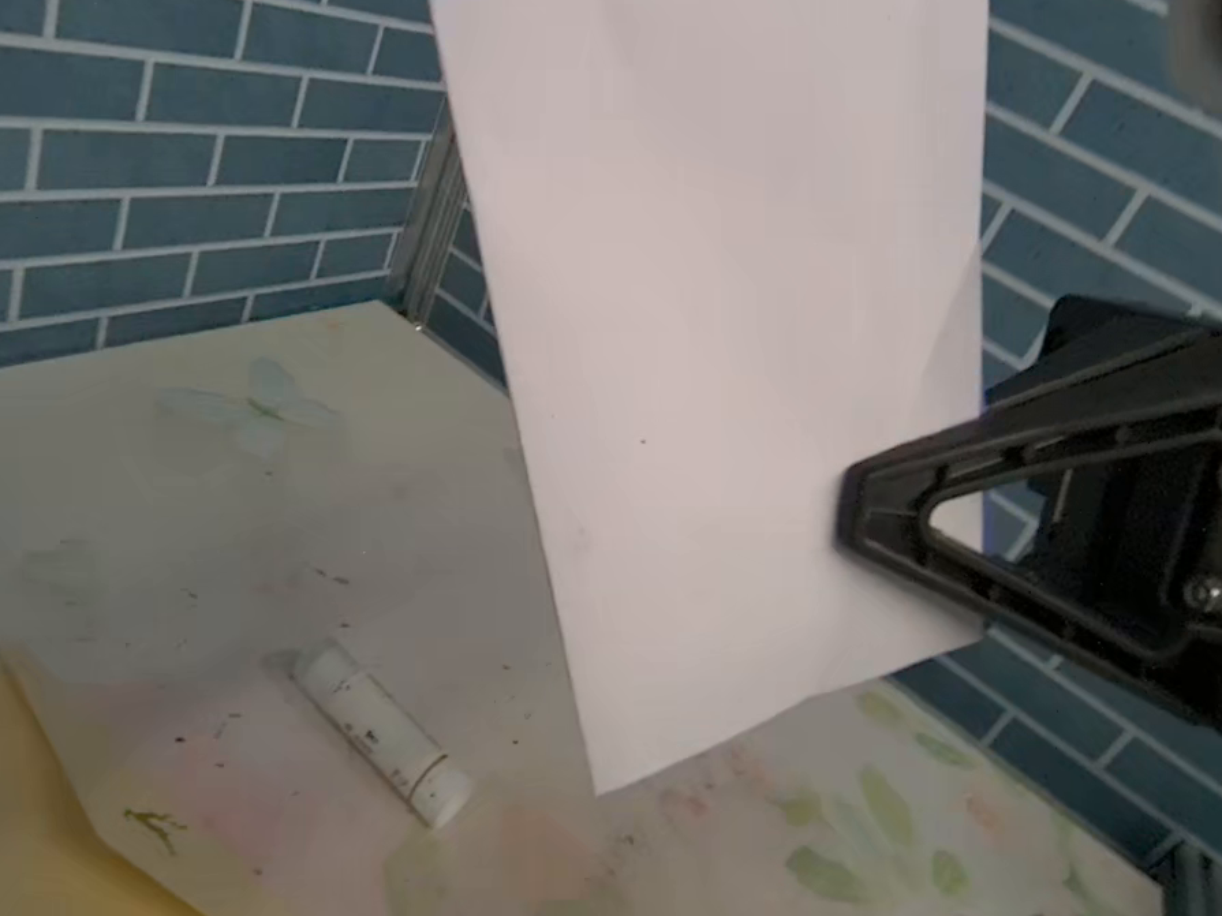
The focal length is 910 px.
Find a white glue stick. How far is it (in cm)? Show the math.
Location: (380, 737)
Opposite edges: (305, 651), (457, 812)
Apparent size = √((457 − 305)² + (812 − 651)²) = 221 px
Actual size ≈ 9.9 cm
Depth = focal length × actual size / apparent size = 910 × 9.9 / 221 = 40.8 cm
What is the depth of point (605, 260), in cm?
14.4
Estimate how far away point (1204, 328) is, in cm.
17.7
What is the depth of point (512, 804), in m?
0.441
